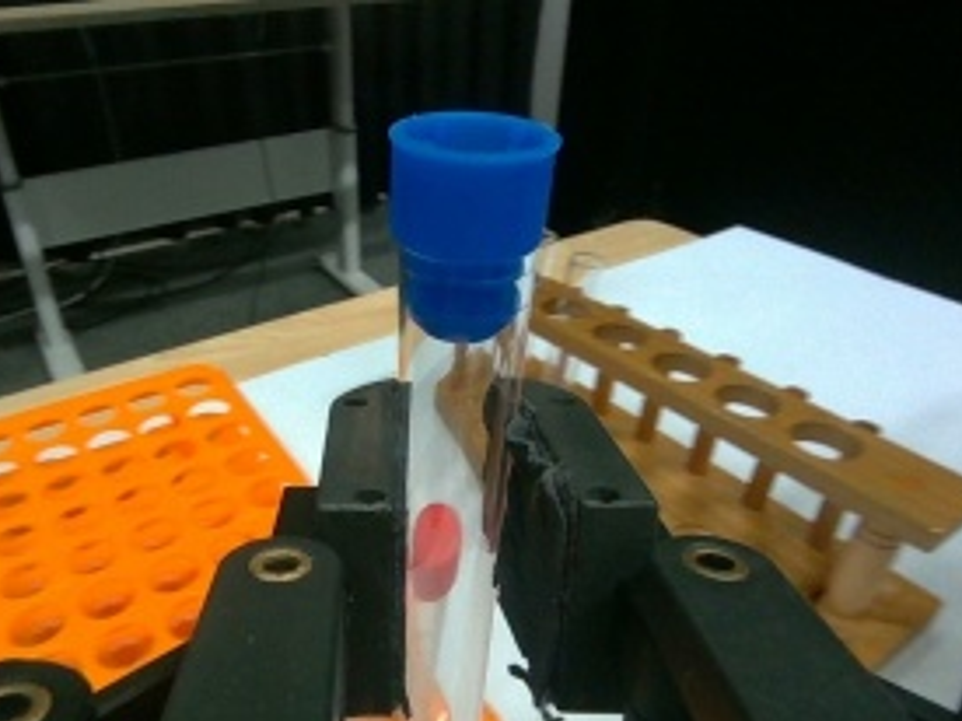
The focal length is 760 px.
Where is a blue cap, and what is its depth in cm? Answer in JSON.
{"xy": [470, 159], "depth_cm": 5.8}
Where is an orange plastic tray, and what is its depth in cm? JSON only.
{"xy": [117, 484], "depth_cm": 29.9}
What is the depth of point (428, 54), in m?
2.343
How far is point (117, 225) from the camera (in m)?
1.694
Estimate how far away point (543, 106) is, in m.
2.596
